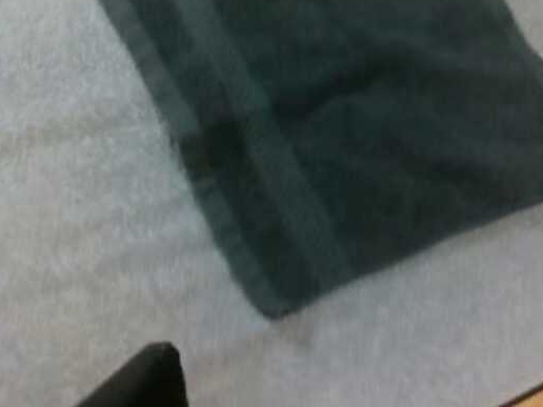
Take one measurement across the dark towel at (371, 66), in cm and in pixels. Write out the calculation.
Physical span ≈ 27.9 cm
Edges: (180, 149), (508, 8)
Span in the image = √((508 − 180)² + (149 − 8)²) = 357 px
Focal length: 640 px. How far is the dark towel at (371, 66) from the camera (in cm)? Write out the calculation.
Distance from the camera = focal length × physical span ÷ span in the image = 640 × 27.9 ÷ 357 = 50.0 cm
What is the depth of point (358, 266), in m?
0.43
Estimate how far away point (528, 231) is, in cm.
46.2
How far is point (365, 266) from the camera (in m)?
0.43
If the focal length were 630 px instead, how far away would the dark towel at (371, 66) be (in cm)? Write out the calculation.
Distance from the camera = focal length × physical span ÷ span in the image = 630 × 27.9 ÷ 357 = 49.2 cm
